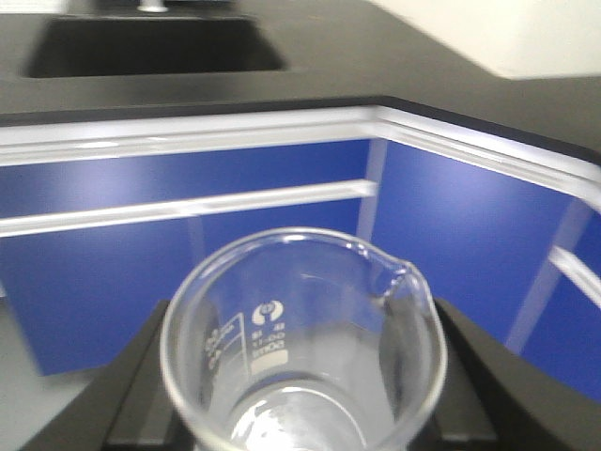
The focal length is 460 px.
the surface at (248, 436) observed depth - 118 mm
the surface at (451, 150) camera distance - 895 mm
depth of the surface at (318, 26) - 1259 mm
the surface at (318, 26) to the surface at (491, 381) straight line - 1288 mm
